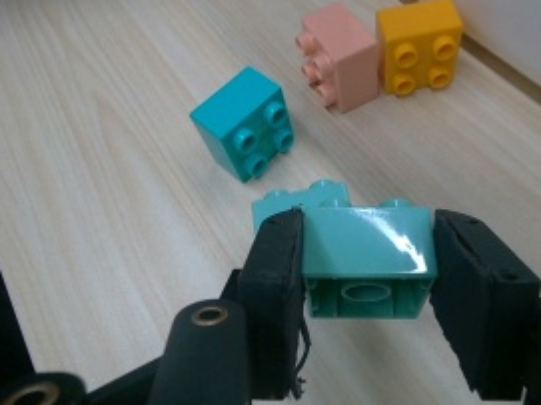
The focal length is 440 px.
Which of the mint-green brick at column 366, row 246 or the orange brick at column 418, row 44 would a wiper moving downward from the image's top border reach sooner?
the orange brick
Does a band rising from the image's bottom edge touch the teal brick at column 244, row 124 before it touches the orange brick at column 418, row 44?
yes
If a cord tied at the lens exactly reached the pink brick at column 340, row 58, would it be too short for the mint-green brick at column 366, row 246?
no
Shifting my gaze from the teal brick at column 244, row 124 to the orange brick at column 418, row 44 in this shot, do my eyes move left or right?
right
Lowering the maximum range of a depth filter until one of the mint-green brick at column 366, row 246 or the pink brick at column 340, row 58 is dropped, which goes first?
the pink brick
If the teal brick at column 244, row 124 slid steadily rightward across the picture while the pink brick at column 340, row 58 stayed put, would their side-to-side gap shrink at first?
yes
